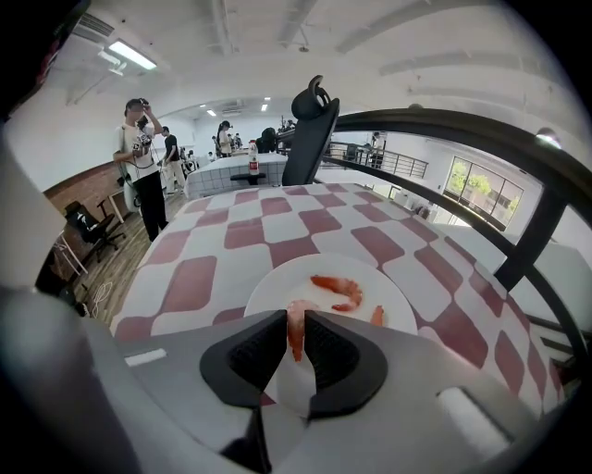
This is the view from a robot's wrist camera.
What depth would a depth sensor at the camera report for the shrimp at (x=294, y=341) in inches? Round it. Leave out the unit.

4

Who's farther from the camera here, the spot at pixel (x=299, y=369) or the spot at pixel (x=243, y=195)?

spot at pixel (x=243, y=195)

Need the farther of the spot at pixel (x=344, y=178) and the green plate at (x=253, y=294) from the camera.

green plate not found

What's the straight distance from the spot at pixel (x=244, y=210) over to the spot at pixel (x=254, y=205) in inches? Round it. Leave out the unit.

1

